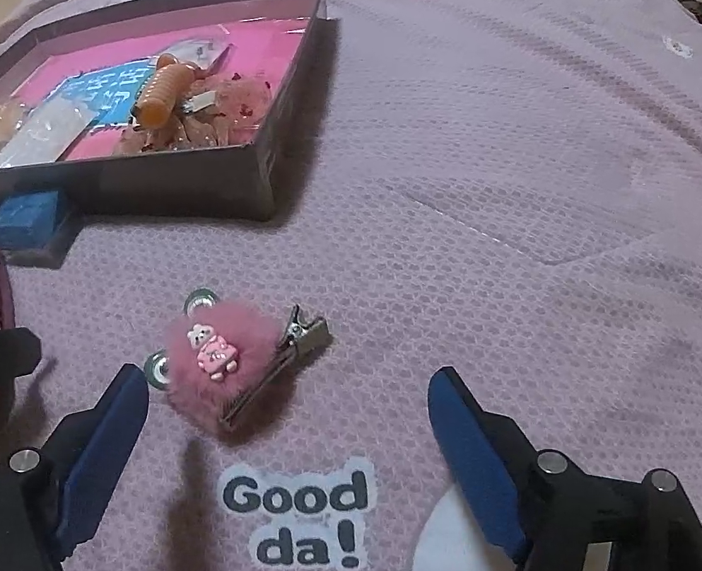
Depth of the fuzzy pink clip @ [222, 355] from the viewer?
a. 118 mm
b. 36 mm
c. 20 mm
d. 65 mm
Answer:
a
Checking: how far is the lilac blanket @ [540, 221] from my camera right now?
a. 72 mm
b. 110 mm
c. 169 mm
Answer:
c
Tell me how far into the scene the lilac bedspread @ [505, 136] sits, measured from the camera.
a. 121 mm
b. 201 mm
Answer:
b
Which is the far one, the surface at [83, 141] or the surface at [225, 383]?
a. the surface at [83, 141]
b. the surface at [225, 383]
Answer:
a
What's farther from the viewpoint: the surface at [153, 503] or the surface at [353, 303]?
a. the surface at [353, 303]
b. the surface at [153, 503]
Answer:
a
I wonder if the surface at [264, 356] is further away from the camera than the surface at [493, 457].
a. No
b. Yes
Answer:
b
